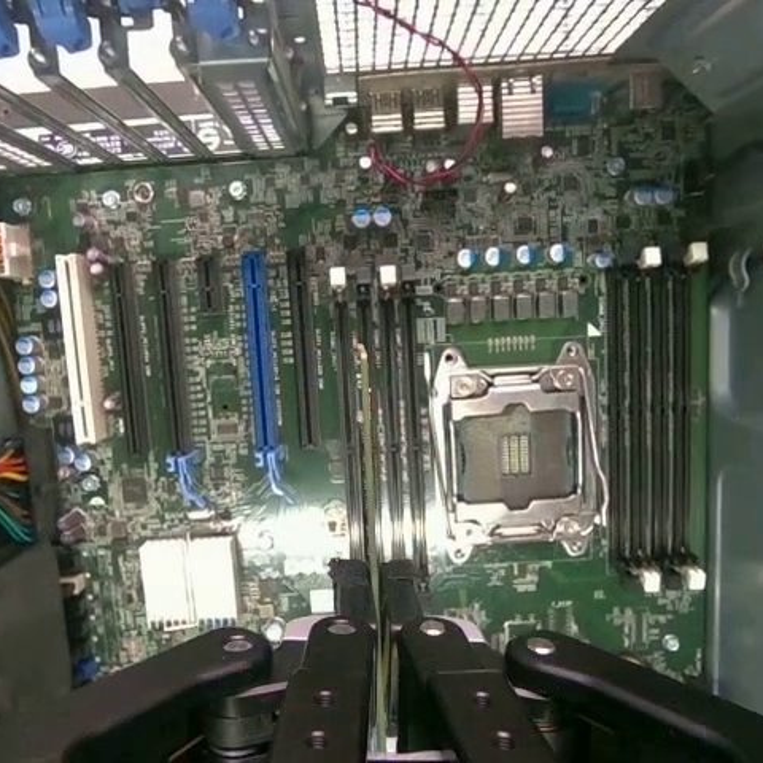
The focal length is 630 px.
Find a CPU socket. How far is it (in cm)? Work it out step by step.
Pixel: (517, 445)
Endpoints: (513, 368), (524, 541)
Apparent size = √((524 − 513)² + (541 − 368)²) = 173 px
Physical size ≈ 8.3 cm
Depth = focal length × physical size / apparent size = 630 × 8.3 / 173 = 30.2 cm
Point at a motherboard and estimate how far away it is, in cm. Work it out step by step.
Pixel: (298, 364)
Endpoints: (23, 388), (706, 382)
Apparent size = √((706 − 23)² + (388 − 382)²) = 683 px
Physical size ≈ 31.9 cm
Depth = focal length × physical size / apparent size = 630 × 31.9 / 683 = 29.4 cm
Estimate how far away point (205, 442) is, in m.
0.300
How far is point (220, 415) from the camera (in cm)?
29.8
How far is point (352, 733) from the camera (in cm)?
7.6
